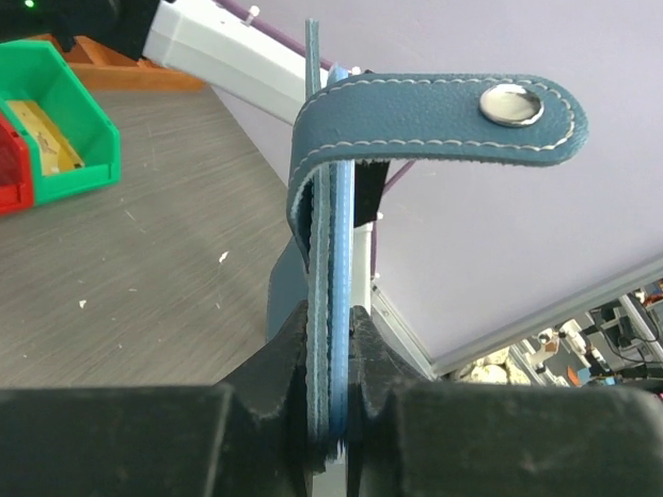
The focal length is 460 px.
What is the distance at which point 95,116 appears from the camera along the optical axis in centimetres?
56.8

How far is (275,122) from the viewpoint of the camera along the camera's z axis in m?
0.928

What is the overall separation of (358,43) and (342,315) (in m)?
0.828

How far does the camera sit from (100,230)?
0.576m

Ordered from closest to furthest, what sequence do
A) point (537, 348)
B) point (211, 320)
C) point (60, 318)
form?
point (60, 318) < point (211, 320) < point (537, 348)

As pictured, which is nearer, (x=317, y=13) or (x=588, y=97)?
(x=588, y=97)

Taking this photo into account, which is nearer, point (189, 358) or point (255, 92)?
point (255, 92)

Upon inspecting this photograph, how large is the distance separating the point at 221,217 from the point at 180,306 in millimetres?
198

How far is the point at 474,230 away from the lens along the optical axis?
866 millimetres

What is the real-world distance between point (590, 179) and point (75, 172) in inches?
30.22

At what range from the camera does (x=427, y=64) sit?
2.613 ft

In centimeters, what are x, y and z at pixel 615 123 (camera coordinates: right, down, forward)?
(45.1, -19.9, 72.4)

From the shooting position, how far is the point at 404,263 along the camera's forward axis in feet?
3.095

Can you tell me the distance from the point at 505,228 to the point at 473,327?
22.1 cm

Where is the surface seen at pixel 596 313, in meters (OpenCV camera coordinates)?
(0.549, 0.134, 0.945)

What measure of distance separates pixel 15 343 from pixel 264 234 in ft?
1.423

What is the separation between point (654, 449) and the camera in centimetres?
3.2

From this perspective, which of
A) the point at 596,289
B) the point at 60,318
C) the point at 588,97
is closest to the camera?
the point at 60,318

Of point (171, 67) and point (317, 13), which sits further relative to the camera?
point (317, 13)

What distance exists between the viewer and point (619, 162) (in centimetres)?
74.2

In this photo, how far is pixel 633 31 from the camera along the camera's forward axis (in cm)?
67.6

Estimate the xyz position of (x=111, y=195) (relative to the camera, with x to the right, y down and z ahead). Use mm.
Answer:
(-293, -70, 615)

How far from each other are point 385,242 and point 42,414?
0.919 meters
